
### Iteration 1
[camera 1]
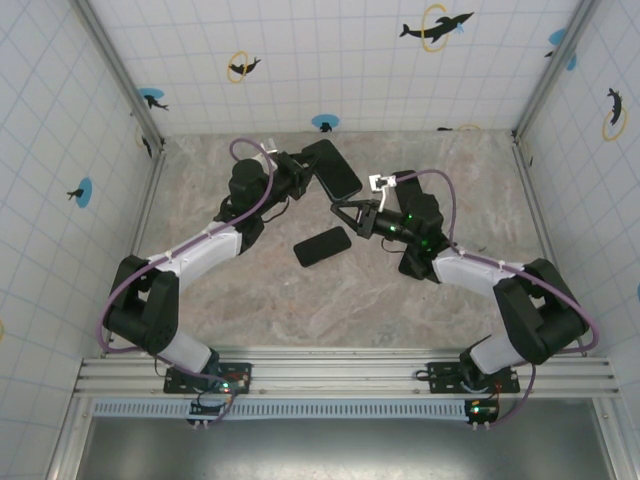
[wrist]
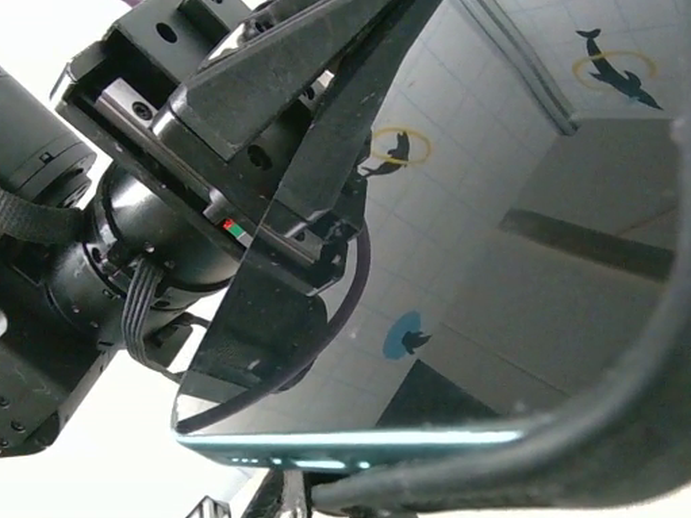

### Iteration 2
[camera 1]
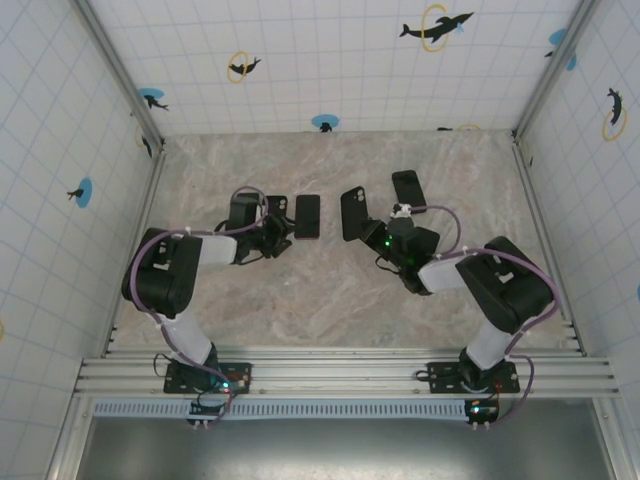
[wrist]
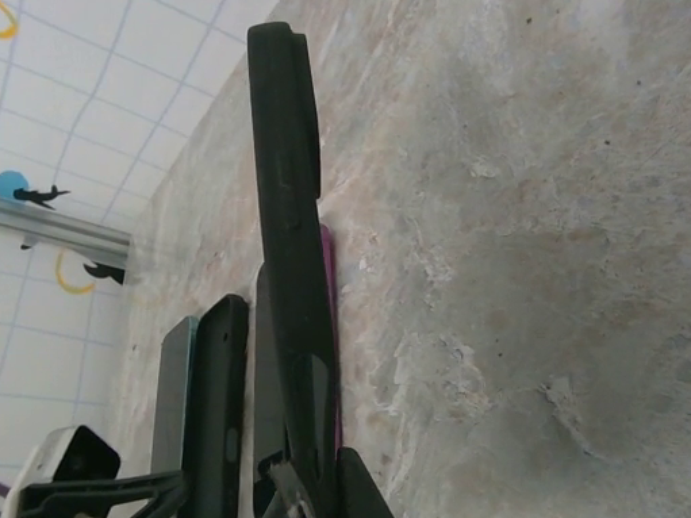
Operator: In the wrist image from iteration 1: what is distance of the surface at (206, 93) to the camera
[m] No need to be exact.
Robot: 0.12 m.
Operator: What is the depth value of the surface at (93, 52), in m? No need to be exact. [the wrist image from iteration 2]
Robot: 0.51 m.
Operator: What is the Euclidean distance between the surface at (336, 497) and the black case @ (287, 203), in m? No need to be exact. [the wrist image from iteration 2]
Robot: 0.05 m.
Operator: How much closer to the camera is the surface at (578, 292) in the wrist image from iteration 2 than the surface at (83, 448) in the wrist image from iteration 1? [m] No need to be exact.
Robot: 0.50 m.
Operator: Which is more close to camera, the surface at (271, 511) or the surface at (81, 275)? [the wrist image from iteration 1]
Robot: The surface at (271, 511).
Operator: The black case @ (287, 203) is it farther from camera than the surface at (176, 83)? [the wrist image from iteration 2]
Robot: No.
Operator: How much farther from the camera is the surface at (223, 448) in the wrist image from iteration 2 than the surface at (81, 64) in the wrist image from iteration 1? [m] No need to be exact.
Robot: 0.17 m.
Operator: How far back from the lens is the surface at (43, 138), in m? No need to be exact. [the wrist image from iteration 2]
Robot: 0.61 m.
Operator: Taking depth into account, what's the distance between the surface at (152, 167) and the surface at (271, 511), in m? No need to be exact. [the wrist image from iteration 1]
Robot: 0.10 m.
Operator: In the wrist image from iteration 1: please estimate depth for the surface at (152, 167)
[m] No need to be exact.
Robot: 0.14 m.
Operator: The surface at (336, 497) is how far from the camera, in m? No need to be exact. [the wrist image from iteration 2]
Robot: 0.07 m.
